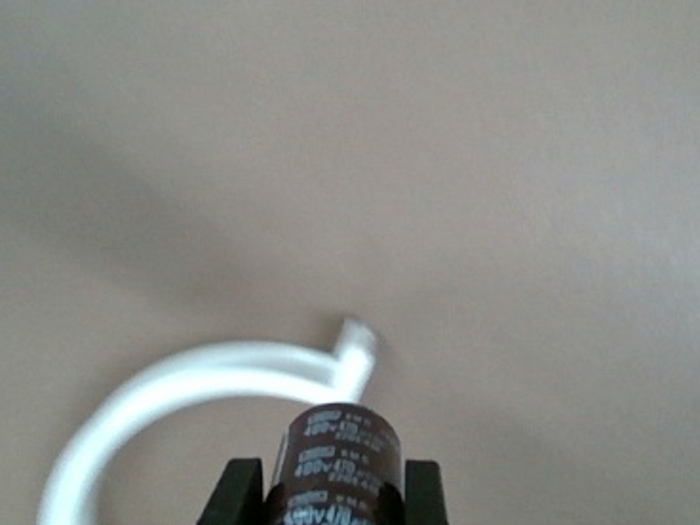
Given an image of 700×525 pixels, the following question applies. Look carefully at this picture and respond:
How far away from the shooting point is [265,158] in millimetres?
270

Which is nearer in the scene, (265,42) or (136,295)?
(265,42)

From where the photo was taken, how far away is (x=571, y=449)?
0.29 m

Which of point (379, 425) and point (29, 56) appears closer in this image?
point (379, 425)

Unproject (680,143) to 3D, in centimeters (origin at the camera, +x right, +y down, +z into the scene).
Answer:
(12.1, -4.4, 26.5)

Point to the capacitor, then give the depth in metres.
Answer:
(328, 520), 0.132 metres

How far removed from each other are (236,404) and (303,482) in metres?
0.15

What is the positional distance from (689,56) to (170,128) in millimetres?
189

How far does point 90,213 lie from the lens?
276mm

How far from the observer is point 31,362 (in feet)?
0.95

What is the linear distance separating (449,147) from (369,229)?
0.04 meters

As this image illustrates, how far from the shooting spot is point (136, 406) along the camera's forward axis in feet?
0.88

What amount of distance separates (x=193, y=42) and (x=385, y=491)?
0.18 m

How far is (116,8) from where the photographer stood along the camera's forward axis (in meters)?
0.26

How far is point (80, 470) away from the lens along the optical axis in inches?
10.85

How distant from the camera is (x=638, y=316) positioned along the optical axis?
0.920 feet

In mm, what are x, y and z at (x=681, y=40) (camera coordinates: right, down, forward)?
(119, -79, 257)

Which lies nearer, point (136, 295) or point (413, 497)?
point (413, 497)
